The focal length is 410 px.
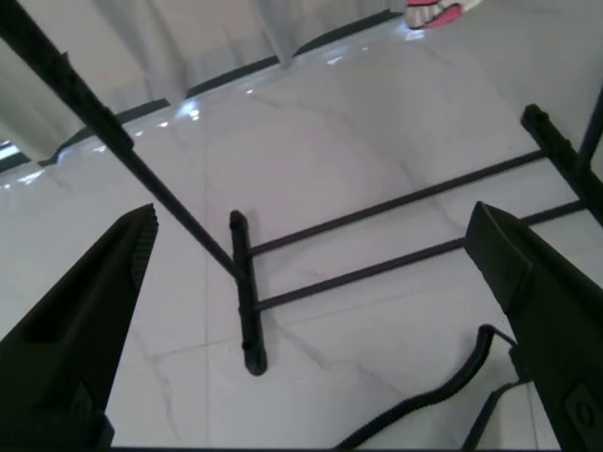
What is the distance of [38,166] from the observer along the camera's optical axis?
4.659 ft

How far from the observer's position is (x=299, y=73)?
128.5cm

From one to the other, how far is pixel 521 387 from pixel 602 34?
887mm

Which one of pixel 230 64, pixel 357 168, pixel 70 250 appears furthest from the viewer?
pixel 230 64

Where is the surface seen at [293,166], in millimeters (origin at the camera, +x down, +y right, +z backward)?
(-157, -22, -1071)

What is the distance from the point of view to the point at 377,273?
0.834m

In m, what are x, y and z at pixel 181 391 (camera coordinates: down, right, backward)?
(0.339, -0.246, -0.819)

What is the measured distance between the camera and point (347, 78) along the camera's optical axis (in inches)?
47.34

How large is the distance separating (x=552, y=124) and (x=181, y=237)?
2.918 feet

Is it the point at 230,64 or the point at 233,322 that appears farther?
the point at 230,64

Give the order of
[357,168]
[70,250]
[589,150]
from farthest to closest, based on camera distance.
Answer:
1. [70,250]
2. [357,168]
3. [589,150]

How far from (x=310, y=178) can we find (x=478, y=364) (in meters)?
0.558

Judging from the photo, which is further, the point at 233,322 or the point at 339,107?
the point at 339,107

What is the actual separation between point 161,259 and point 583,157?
93.5 cm

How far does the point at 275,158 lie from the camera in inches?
43.51

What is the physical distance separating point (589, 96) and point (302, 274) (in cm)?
74.9

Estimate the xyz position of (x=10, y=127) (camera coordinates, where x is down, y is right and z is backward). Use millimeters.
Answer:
(-324, -954, -1273)

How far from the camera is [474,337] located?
0.719m

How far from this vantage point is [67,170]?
1.371 metres

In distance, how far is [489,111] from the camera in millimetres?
983

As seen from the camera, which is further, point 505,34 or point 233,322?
point 505,34

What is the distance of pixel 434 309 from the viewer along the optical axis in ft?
2.506

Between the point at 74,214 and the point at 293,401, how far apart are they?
92.9 cm
